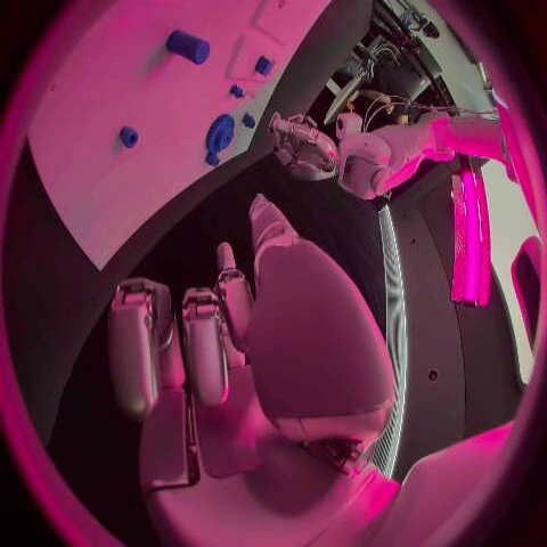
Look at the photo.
**Question:** Which is the far one, pixel <388, 205> or pixel <144, 152>?
**Answer:** pixel <388, 205>

**Question:** Along the camera's optical axis, how much farther is pixel <380, 237> than pixel <152, 160>? Roughly is fine.
**Answer:** 183 centimeters

**Question:** Please compare pixel <207, 186> and pixel <196, 149> and say which is nearer to the camera.
**Answer:** pixel <196, 149>

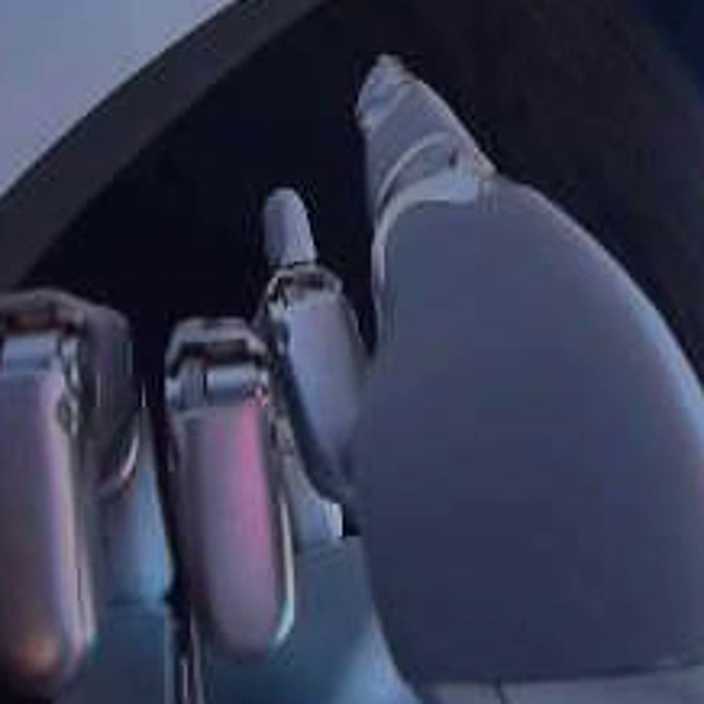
**Question:** Which is the far one, pixel <653, 46> or pixel <75, 176>?
**Answer:** pixel <653, 46>

**Question:** Please compare pixel <670, 146> and pixel <185, 69> and say which is nearer to the camera.
**Answer:** pixel <185, 69>

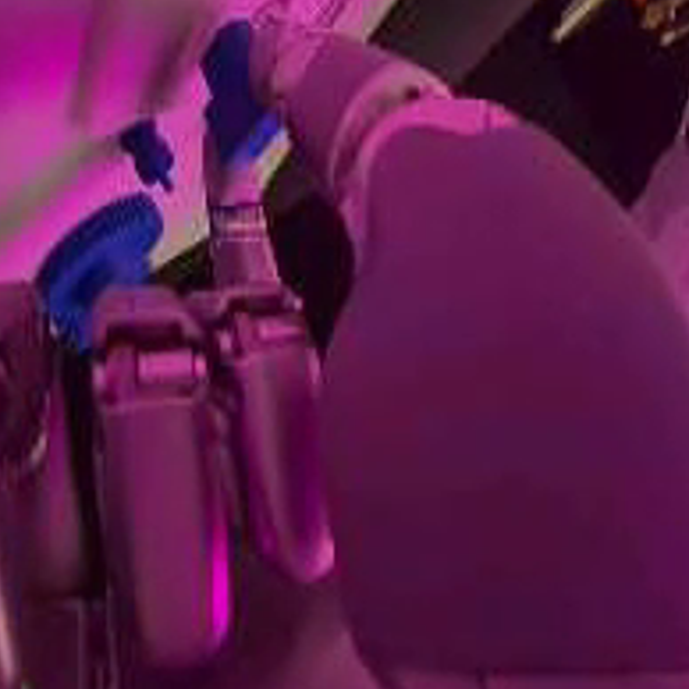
**Question:** Which is the far one, pixel <69, 150> or pixel <55, 285>?
**Answer:** pixel <55, 285>

**Question:** Please compare pixel <118, 104> and pixel <83, 268> and say which is nearer to the camera.
**Answer:** pixel <118, 104>

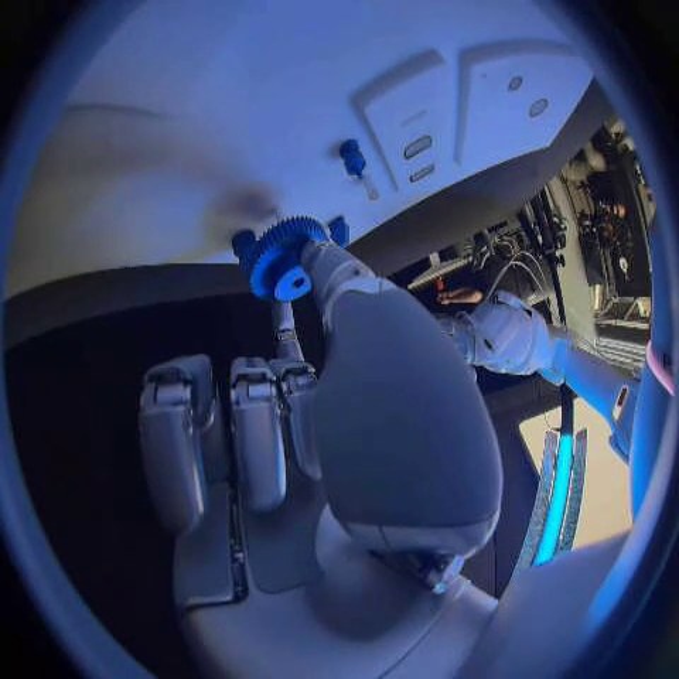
**Question:** Which is the far one, pixel <218, 201> or pixel <217, 154>?
**Answer:** pixel <218, 201>

**Question:** Please compare pixel <299, 202> and pixel <290, 132> and say which is nearer to the camera.
**Answer:** pixel <290, 132>

